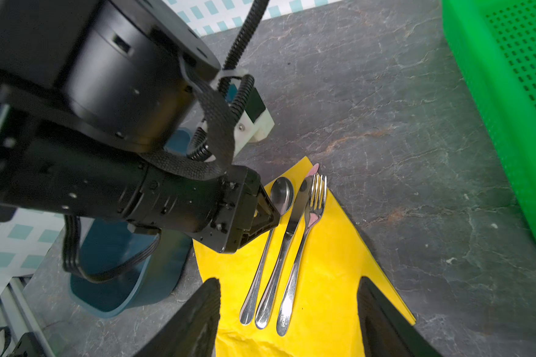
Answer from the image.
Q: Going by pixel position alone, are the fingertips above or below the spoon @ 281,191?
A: below
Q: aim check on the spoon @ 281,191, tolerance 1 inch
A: no
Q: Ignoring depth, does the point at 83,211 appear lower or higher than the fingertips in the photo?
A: higher
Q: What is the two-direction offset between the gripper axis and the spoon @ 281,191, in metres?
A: left 0.005 metres and down 0.055 metres
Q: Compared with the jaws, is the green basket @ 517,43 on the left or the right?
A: right
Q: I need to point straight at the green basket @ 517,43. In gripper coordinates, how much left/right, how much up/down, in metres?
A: right 0.261 metres and up 0.107 metres
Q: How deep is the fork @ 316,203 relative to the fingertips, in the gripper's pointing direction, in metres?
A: about 0.149 metres
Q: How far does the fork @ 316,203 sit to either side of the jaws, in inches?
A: right 1.5 inches
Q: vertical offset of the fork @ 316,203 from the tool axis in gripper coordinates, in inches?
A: down 2.2 inches
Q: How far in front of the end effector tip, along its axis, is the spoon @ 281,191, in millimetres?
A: about 177 millimetres
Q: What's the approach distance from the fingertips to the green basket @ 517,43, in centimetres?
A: about 20.2 centimetres
